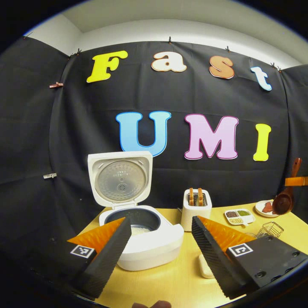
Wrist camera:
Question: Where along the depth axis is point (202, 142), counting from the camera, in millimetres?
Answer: roughly 768 millimetres

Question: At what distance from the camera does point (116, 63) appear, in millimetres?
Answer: roughly 727 millimetres

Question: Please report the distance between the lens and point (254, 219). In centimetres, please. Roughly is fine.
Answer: roughly 49 centimetres

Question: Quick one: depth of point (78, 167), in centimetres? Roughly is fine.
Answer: roughly 82 centimetres

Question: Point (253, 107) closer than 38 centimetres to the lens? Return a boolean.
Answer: false

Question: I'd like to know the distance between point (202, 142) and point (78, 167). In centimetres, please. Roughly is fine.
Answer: roughly 82 centimetres

